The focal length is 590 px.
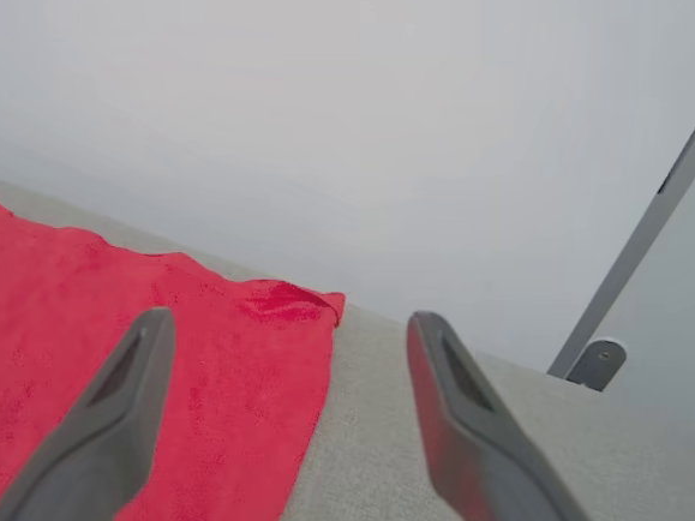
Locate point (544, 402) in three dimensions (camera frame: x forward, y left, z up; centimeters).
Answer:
(45.9, -14.3, -10.5)

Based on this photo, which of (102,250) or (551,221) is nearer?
(102,250)

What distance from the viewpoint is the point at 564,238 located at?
2.140ft

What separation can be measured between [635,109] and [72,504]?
598 millimetres

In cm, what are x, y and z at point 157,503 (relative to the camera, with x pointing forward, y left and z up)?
(29.9, 9.7, -12.5)

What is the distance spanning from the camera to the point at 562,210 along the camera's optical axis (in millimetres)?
634

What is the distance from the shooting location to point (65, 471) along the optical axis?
0.232ft

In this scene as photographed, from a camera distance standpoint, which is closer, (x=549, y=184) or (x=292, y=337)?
(x=292, y=337)

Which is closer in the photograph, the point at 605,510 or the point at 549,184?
the point at 605,510

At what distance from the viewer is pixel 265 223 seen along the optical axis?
0.703 meters

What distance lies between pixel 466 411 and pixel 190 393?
298mm

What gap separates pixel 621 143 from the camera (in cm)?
58.2

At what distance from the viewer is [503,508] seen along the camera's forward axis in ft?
0.247

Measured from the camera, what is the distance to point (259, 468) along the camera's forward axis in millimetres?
333

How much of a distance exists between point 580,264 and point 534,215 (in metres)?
0.078

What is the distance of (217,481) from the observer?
31.9 centimetres

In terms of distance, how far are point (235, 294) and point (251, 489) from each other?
158 millimetres

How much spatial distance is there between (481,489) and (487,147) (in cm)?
56.1

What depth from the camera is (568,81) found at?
557mm

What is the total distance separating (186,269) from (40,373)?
0.140 m

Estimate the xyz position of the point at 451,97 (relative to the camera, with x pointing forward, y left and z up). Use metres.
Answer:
(0.585, -0.101, 0.158)
